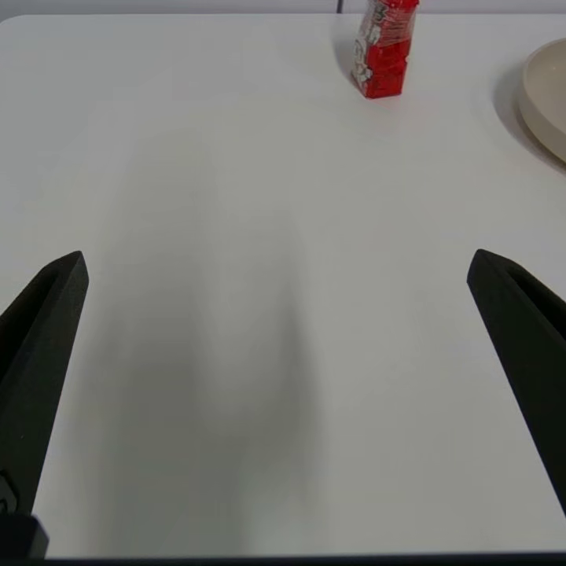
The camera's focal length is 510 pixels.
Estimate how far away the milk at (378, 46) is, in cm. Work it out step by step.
Real size ~ 4.8 cm
Opposite edges: (354, 41), (408, 52)
Size in the image = sqrt((408 - 354)**2 + (52 - 41)**2) = 55 px
Distance from the camera = focal length * real size / size in the image = 510 * 4.8 / 55 = 44.5 cm
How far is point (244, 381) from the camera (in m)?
0.286
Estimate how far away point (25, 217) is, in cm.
36.6
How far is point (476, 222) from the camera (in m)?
0.364
